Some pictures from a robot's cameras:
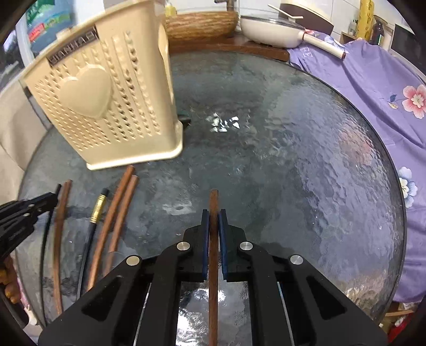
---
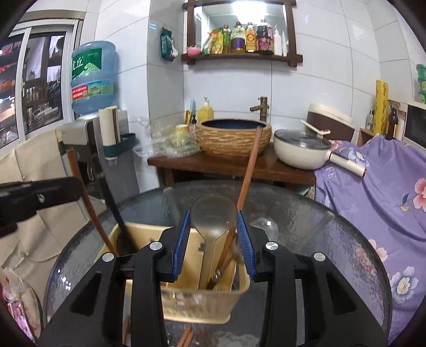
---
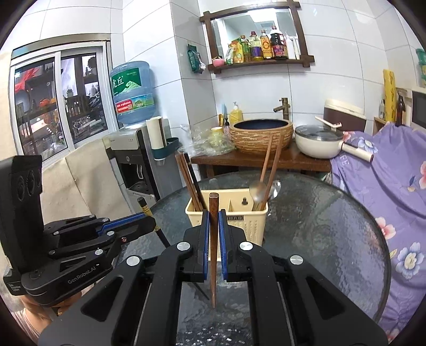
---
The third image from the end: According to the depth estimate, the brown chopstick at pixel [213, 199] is 5.2 inches from the camera.
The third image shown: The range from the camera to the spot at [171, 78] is 33.7 inches.
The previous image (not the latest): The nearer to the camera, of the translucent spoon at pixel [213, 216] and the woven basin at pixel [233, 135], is the translucent spoon.
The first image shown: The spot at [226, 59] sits 14.5 inches from the camera.
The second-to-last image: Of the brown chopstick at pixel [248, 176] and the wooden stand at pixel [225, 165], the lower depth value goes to the brown chopstick.
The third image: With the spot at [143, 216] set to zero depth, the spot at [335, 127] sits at 20.0 inches.
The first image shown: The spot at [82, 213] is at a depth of 5.5 inches.
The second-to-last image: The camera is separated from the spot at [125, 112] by 30.4 inches.
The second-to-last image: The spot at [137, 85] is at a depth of 27.2 inches.
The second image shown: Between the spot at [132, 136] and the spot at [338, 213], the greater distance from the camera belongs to the spot at [132, 136].
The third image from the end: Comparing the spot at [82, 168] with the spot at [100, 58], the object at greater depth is the spot at [82, 168].
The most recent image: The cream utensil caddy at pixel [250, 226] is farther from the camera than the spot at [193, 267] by 8.0 inches.
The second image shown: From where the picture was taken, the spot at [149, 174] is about 35.7 inches away.
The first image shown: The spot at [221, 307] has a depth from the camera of 3.7 inches.
